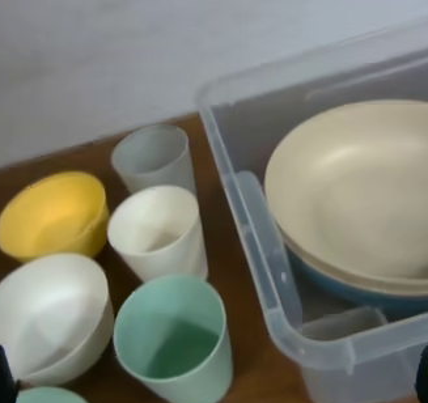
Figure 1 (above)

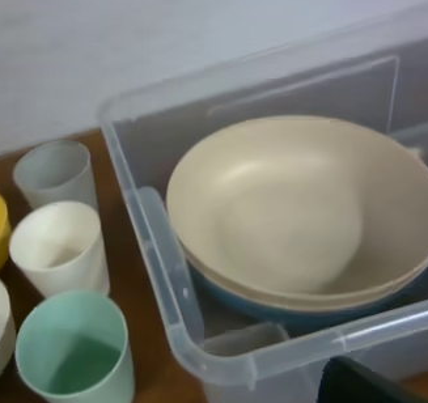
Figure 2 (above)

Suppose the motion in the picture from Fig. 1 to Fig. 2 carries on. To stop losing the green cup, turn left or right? left
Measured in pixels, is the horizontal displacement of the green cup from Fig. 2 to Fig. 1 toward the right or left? right
